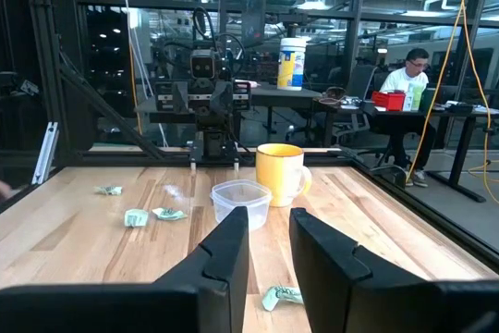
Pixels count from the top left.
> With focus locked on the yellow mug, does the green-and-white packet @ 279,292 sit behind the focus or in front of the focus?
in front of the focus
> In image coordinates where y increases downward, which object has the bigger y value: the green-and-white packet @ 279,292 or the yellow mug?
the green-and-white packet
